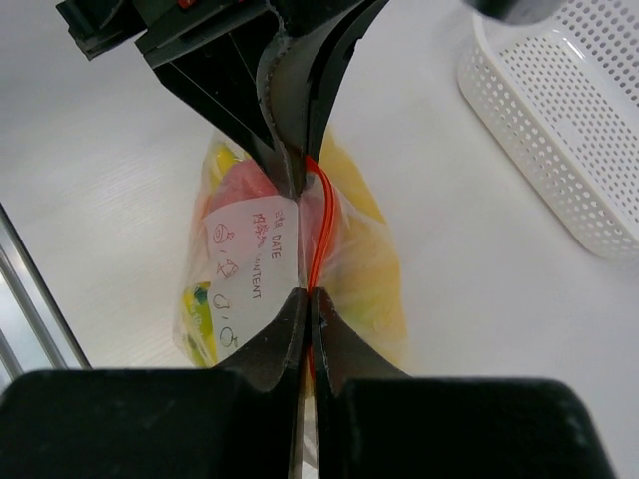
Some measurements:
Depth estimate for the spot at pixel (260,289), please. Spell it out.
one hundred seventy-six millimetres
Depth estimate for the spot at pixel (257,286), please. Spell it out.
one hundred seventy-seven millimetres
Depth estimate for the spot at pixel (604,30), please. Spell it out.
four hundred eighty-six millimetres
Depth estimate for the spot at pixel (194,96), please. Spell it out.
one hundred fifty-one millimetres
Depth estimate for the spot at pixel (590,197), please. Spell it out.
three hundred eighty millimetres
